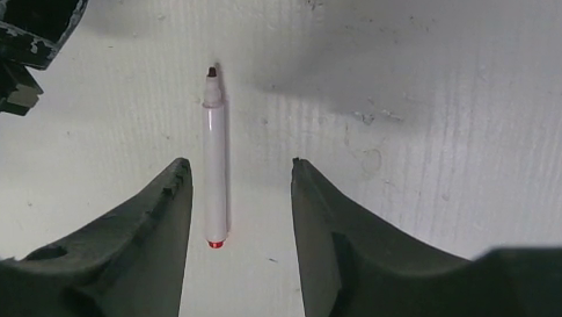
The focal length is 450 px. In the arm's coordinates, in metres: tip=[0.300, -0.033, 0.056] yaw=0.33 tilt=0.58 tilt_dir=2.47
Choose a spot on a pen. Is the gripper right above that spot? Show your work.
Pen: pixel (214, 114)
Spot straight below the gripper: (273, 123)
Error right in the picture ≈ -0.025 m
Error up in the picture ≈ 0.001 m
Picture right, in the arm's axes = (cos(yaw), sin(yaw)) = (cos(0.33), sin(0.33)) = (0.946, 0.324)
Picture up, in the arm's axes = (-sin(yaw), cos(yaw)) = (-0.324, 0.946)
Move = error right × picture right + error up × picture up = -0.025 × (0.946, 0.324) + 0.001 × (-0.324, 0.946) = (-0.024, -0.007) m
Goal = tip + move = (0.300, -0.033) + (-0.024, -0.007) = (0.276, -0.040) m
Length of the move = √((-0.024)² + (-0.007)²) = 0.025 m
Lined up (within 0.02 m)? 0.025 ≥ 0.02, so no
